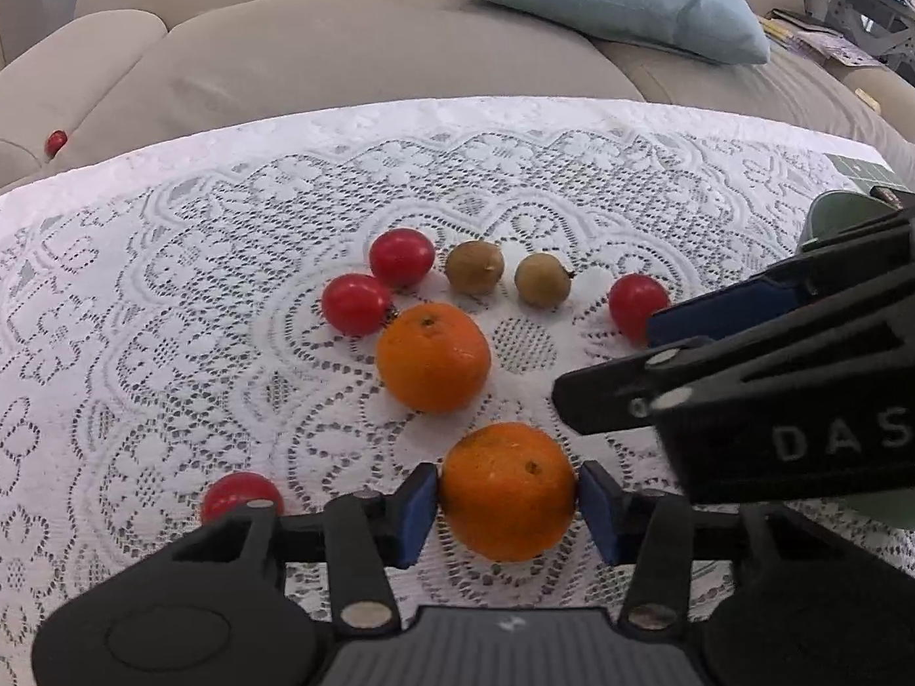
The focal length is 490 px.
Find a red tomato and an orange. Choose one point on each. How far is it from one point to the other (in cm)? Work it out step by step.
Red tomato: at (401, 254), depth ≈ 22.9 cm
Orange: at (507, 479), depth ≈ 13.6 cm
Difference in the image plane ≈ 9.9 cm
Depth difference = 22.9 − 13.6 = 9.3 cm
Straight-line distance = √(difference in the image plane² + depth difference²) = √(9.9² + 9.3²) = 13.6 cm
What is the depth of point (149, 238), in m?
0.248
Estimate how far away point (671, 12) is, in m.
0.518
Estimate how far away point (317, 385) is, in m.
0.204
